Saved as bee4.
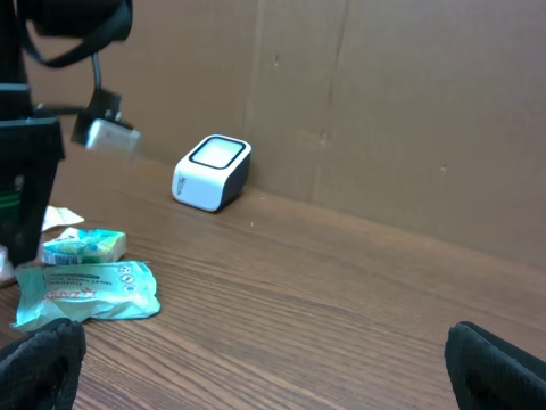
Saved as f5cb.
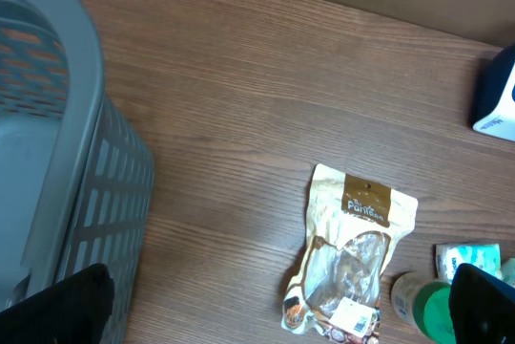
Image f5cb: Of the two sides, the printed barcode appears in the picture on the right.
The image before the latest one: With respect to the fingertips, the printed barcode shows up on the left side of the frame.
